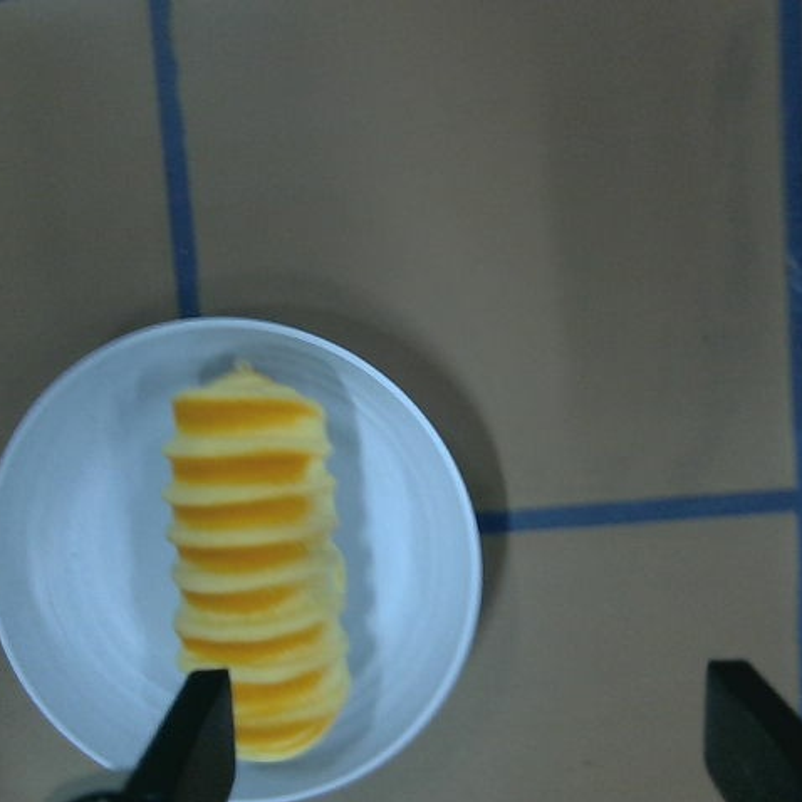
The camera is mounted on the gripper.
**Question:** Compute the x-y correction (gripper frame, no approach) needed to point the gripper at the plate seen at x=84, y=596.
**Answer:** 5.9 inches left and 1.8 inches down

